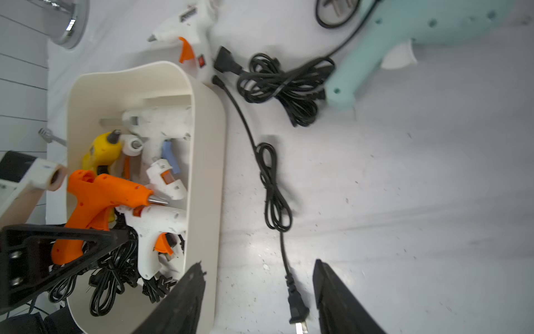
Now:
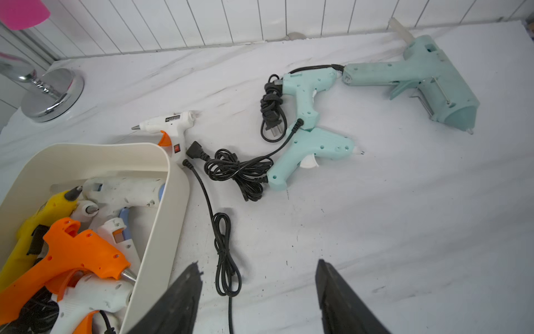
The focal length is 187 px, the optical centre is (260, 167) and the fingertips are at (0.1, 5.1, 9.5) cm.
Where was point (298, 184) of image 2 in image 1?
[374, 94]
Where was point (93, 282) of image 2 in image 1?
[154, 212]
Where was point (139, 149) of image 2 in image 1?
[158, 70]
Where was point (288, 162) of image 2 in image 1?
[362, 62]
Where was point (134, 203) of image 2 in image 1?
[172, 136]
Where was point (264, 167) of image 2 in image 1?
[320, 75]
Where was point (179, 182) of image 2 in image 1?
[210, 108]
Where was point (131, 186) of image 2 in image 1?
[163, 118]
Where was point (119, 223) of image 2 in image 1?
[162, 164]
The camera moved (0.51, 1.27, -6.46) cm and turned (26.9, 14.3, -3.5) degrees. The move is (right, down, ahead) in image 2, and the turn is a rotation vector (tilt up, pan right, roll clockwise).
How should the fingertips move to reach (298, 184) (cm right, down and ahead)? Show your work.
In image 1: (374, 94)
Lens distortion: small
Corrected for the turn = (374, 94) rotated by (-26.9, -14.3, 3.5) degrees = (314, 193)
Parallax in x = 314 − 298 = 16 px
Pixels from centre = 314 − 260 = 54 px
Depth = (focal length × move right − pixels from centre × move ahead) ÷ parallax = (187 × 0.51 − 54 × (-6.46)) ÷ 16 = (95.37 − (-348.84)) ÷ 16 = 444.21 ÷ 16 = 27.8 cm
Right of the camera = (x − centre x) × depth ÷ focal length = (298 − 260) × 27.8 ÷ 187 = 5.6 cm
Down from the camera = (y − centre y) × depth ÷ focal length = (184 − 167) × 27.8 ÷ 187 = 2.5 cm
From the fingertips = (right, down, depth) − fingertips = (5.6, 2.5, 27.8) − (0.1, 5.1, 9.5) = (5.5, -2.6, 18.3) cm
If I closed now, would that point be between the fingertips? no
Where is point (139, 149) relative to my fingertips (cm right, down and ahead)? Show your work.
In image 1: (158, 70)
Lens distortion: small, but non-square pixels can throw off triangulation
Depth ≈ 27.1 cm
Right of the camera ≈ -17.5 cm
Down from the camera ≈ -2.4 cm
From the fingertips = (right, down, depth) − fingertips = (-17.5, -2.4, 27.1) − (0.1, 5.1, 9.5) = (-17.6, -7.5, 17.6) cm
If I closed now, would that point be between the fingertips? no
